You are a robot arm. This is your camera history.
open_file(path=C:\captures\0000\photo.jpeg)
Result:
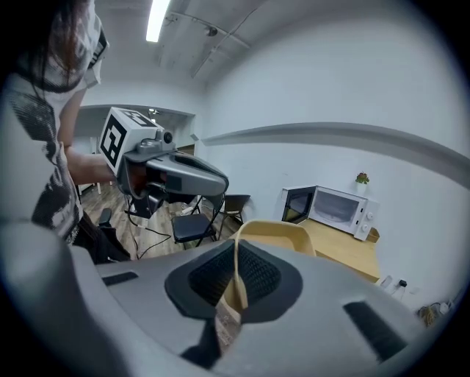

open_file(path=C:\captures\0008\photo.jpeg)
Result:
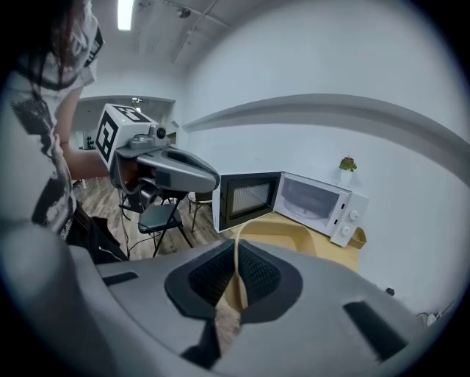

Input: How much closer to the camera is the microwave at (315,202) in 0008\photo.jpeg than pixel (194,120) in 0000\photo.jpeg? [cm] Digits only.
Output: 204
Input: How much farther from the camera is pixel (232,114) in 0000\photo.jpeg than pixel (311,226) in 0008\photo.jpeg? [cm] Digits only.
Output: 117
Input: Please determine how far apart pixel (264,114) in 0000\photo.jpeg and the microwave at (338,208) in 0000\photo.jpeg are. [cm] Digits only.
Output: 123
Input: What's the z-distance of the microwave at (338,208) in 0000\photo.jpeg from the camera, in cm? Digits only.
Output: 72
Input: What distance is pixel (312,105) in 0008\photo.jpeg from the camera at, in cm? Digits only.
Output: 61
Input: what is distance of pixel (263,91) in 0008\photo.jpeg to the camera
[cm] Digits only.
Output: 73
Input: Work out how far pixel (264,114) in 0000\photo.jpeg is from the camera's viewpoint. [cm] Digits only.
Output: 117
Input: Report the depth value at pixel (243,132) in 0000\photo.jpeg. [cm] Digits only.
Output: 161
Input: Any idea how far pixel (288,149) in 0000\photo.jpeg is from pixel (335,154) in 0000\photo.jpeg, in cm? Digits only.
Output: 49
